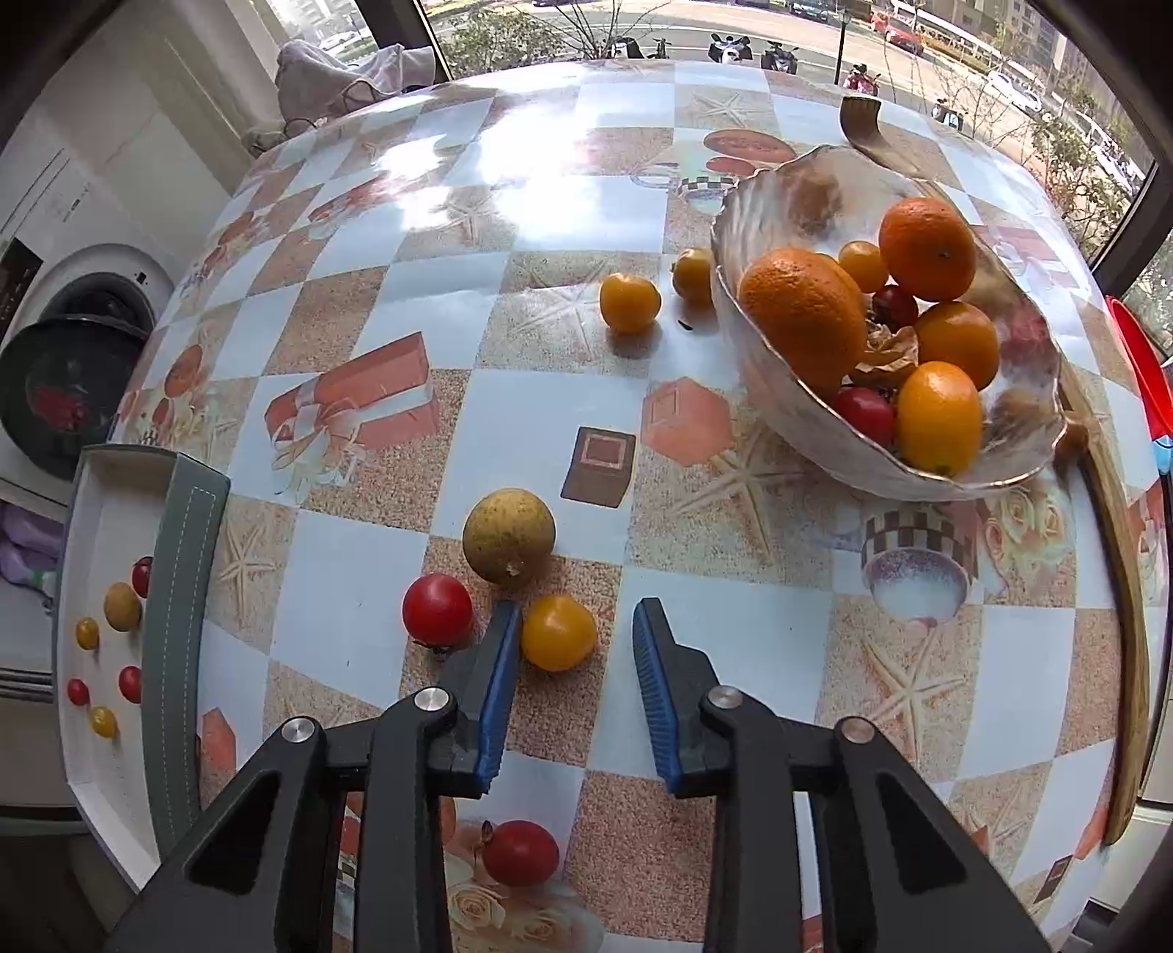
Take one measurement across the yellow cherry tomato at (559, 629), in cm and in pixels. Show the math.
True span ≈ 2.2 cm
Opposite edges: (559, 594), (559, 671)
Span in the image = 671 − 594 = 77 px
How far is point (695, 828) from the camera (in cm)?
10.7
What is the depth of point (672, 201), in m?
0.174
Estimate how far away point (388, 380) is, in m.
0.171
